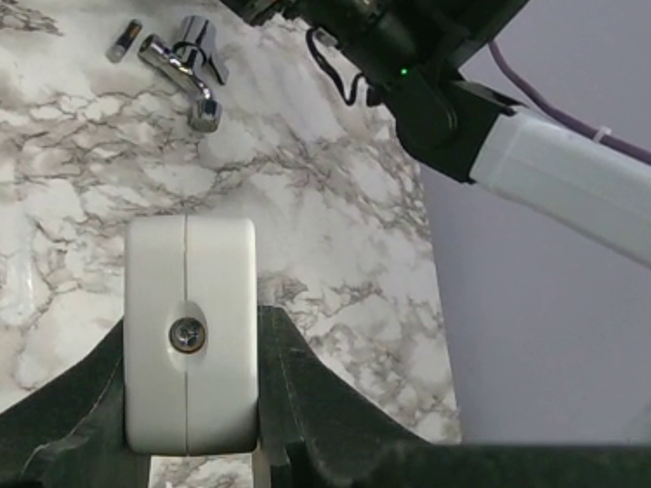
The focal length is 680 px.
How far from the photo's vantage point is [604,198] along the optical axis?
444 mm

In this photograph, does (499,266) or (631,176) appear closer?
(631,176)

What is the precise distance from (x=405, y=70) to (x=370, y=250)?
288mm

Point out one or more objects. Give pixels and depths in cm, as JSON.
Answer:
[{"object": "white remote control", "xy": [188, 336], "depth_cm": 10.6}]

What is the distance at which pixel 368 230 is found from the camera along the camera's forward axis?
74.7 centimetres

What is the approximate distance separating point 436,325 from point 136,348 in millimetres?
770

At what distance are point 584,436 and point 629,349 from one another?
11.1cm

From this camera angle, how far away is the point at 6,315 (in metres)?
0.362

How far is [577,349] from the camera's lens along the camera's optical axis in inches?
32.22

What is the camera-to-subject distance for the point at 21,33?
15.93 inches

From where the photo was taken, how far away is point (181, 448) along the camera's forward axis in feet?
0.338

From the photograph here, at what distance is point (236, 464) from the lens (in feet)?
1.647

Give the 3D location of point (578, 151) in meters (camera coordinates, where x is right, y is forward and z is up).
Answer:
(0.157, 0.445, 0.058)

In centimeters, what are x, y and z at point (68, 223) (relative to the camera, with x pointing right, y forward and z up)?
(-16.1, 41.0, 1.3)

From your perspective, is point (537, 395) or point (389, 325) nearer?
point (389, 325)

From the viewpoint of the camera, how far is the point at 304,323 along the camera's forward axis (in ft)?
2.002

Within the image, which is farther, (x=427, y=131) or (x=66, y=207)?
(x=427, y=131)

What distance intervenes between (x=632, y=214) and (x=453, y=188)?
46.9 centimetres
